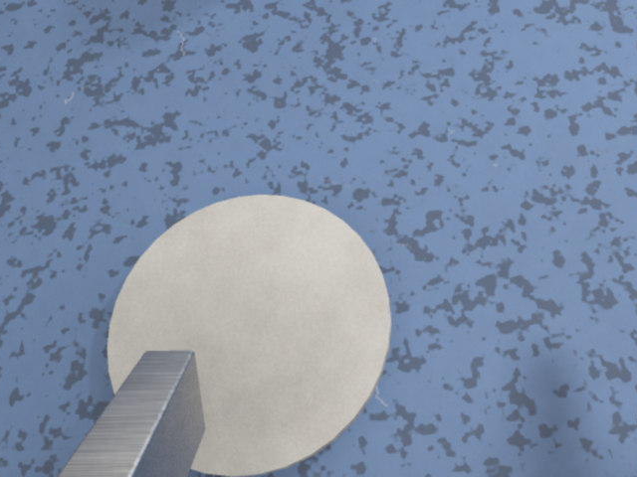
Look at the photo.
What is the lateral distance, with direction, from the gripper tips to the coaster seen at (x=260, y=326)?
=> 4.4 cm to the left
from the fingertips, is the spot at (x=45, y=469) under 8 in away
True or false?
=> True
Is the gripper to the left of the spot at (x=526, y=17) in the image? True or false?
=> True
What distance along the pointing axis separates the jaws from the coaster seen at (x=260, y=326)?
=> Roughly 5.8 cm
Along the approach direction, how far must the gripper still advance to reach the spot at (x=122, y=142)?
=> Roughly 11.5 cm
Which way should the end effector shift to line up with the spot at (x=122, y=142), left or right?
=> Left
